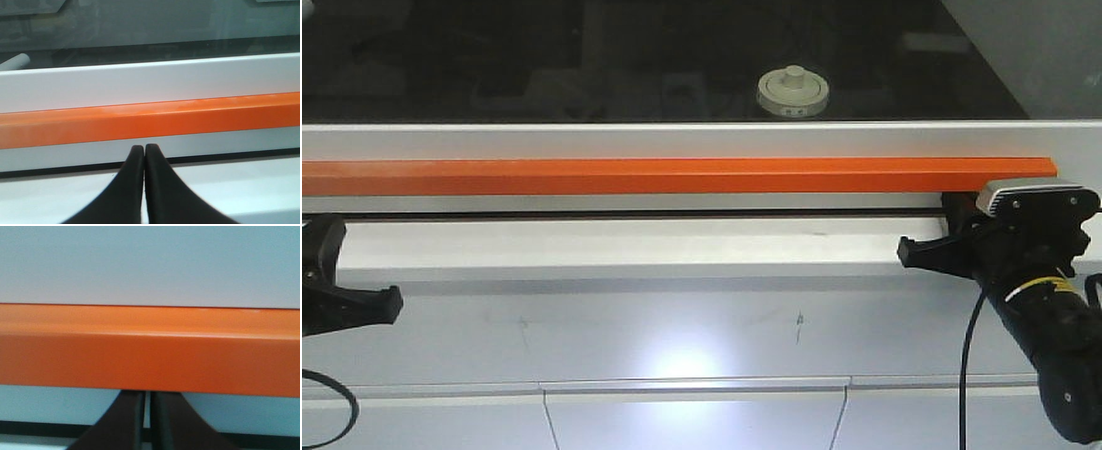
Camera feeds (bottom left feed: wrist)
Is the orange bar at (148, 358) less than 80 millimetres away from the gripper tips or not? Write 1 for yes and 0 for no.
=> 1
